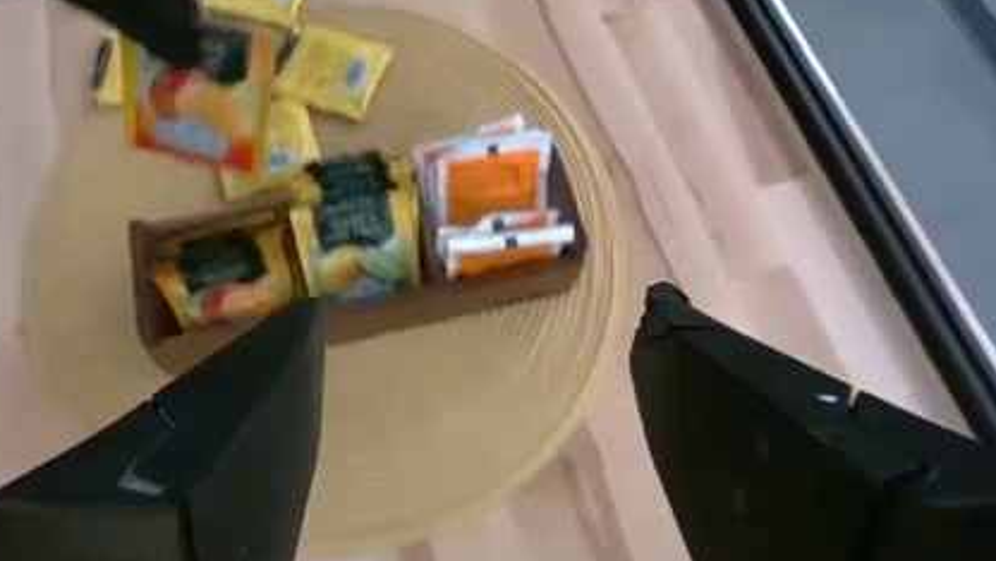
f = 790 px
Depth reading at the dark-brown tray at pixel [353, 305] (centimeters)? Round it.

42 cm

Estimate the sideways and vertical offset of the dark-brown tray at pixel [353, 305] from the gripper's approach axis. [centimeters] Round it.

5 cm left, 14 cm down

